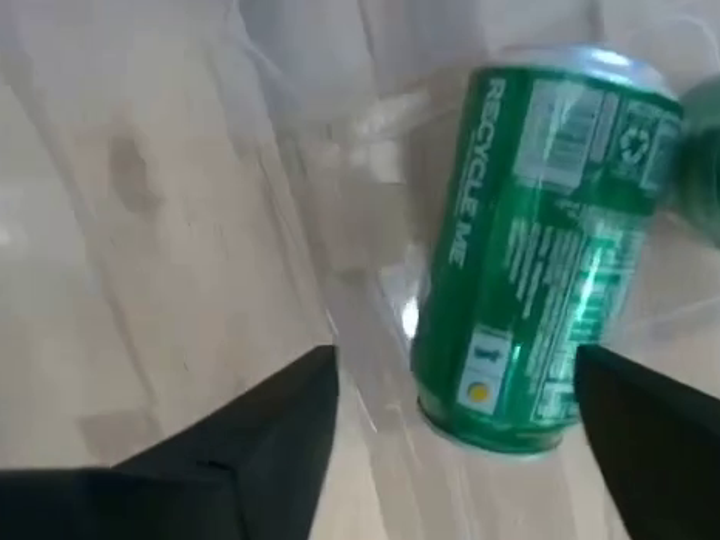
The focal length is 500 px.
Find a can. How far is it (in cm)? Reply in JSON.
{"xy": [569, 132], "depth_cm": 13.1}
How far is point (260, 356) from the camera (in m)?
0.22
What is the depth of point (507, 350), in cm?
14.3
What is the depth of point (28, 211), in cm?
21.1
